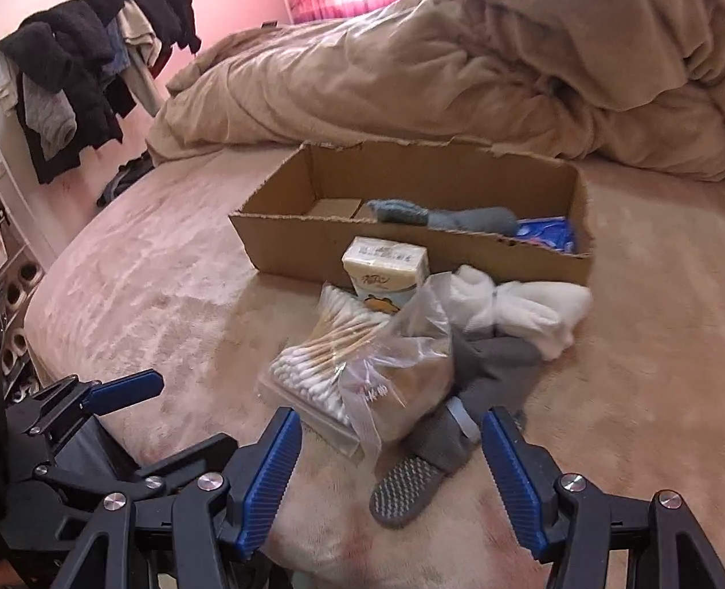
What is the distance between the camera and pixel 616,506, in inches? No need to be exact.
2 in
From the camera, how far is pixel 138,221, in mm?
497 mm
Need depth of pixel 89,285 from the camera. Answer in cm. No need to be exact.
40 cm
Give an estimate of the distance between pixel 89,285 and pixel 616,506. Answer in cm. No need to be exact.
58 cm
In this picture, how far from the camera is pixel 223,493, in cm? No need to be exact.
7 cm
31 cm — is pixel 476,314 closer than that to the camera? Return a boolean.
True
